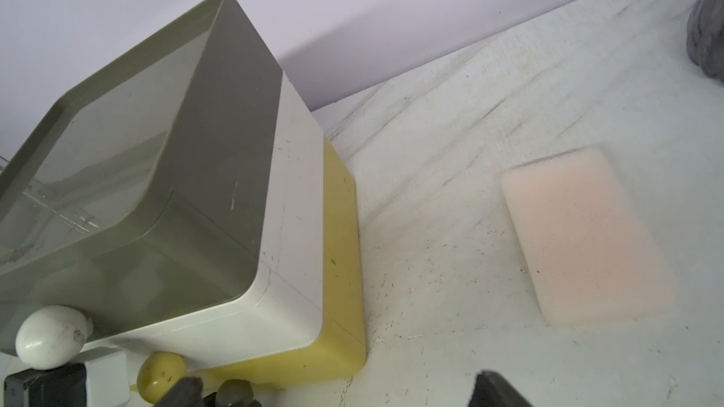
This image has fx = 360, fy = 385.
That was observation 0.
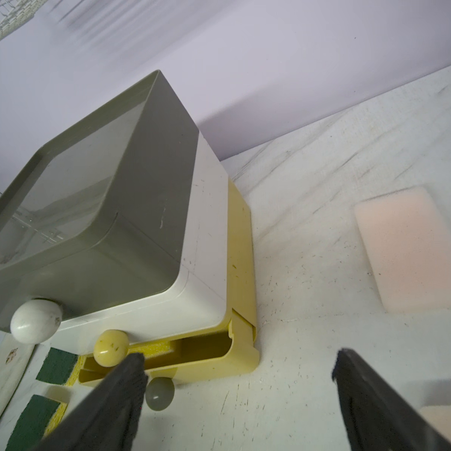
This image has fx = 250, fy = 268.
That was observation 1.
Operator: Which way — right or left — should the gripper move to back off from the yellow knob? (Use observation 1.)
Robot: right
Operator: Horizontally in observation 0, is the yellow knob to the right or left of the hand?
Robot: left
